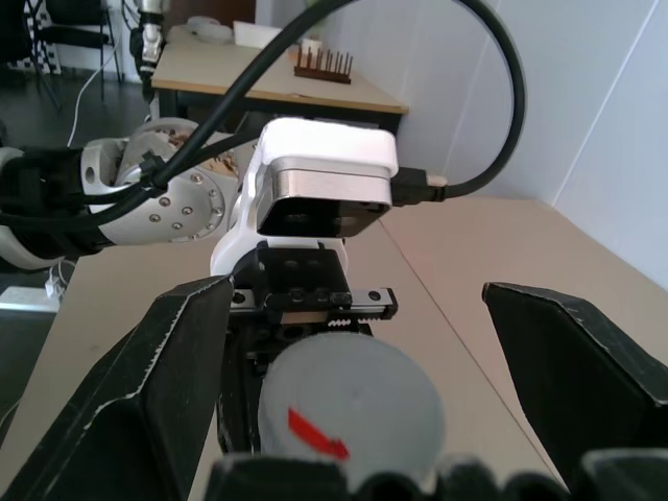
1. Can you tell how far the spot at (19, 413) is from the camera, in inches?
11.8 inches
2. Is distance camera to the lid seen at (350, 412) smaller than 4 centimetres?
no
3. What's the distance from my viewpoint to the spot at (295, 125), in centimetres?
12.5 centimetres
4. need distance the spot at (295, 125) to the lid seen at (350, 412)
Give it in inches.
3.3 inches
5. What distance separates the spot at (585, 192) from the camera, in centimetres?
77.4 centimetres
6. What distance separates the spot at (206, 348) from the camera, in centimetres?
8.2 centimetres
